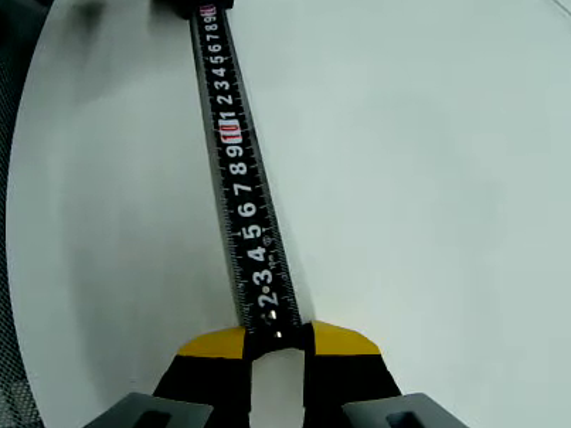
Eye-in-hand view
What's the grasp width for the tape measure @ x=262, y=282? about 2.2 centimeters
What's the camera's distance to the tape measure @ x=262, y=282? about 11.0 centimeters
